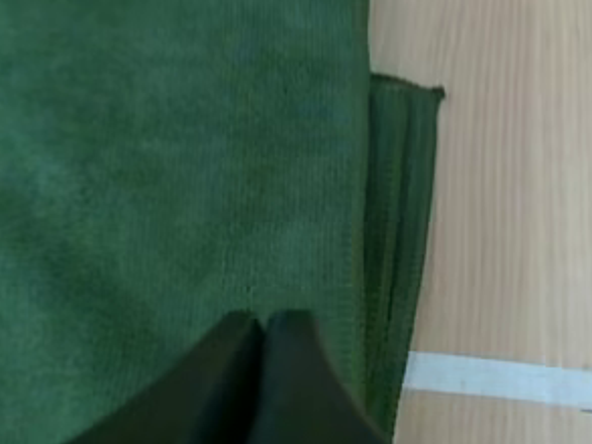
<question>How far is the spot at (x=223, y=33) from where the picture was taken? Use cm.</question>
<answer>Roughly 28.0 cm.</answer>
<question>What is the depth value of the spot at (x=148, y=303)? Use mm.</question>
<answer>Roughly 258 mm.</answer>
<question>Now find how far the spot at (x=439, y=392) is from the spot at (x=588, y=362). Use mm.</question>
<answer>Roughly 52 mm.</answer>
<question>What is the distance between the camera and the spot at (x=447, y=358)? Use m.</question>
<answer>Roughly 0.266 m.</answer>
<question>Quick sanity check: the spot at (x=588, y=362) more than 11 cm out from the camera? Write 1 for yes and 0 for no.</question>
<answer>1</answer>
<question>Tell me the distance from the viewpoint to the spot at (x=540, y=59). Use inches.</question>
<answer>Roughly 11.3 in.</answer>
